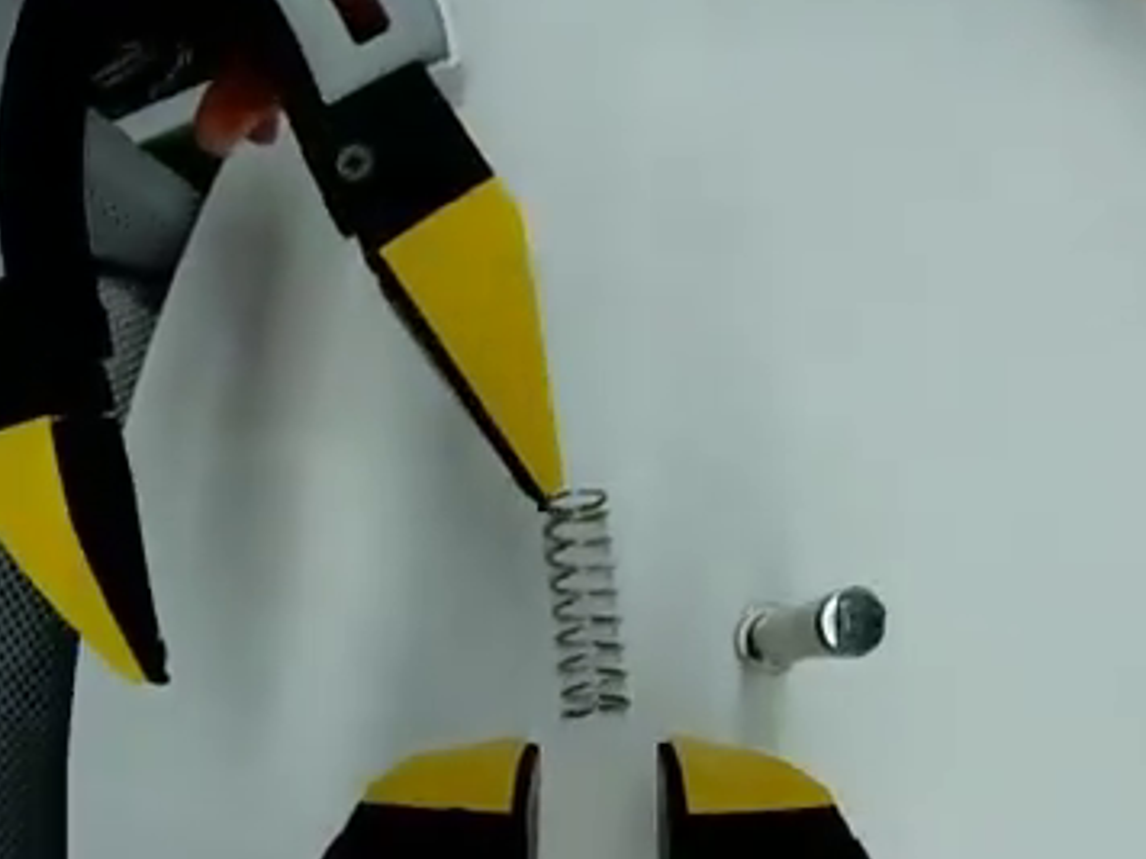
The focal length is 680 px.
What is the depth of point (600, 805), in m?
0.140
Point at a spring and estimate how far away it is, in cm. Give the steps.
Location: (581, 516)
Opposite edges: (572, 490), (596, 714)
Size in pixels = sqrt((596 - 572)^2 + (714 - 490)^2) = 225 px
Actual size ≈ 5.4 cm
Distance from the camera = focal length * actual size / size in pixels = 680 * 5.4 / 225 = 16.3 cm
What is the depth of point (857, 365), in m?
0.176
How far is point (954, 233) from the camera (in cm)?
19.1
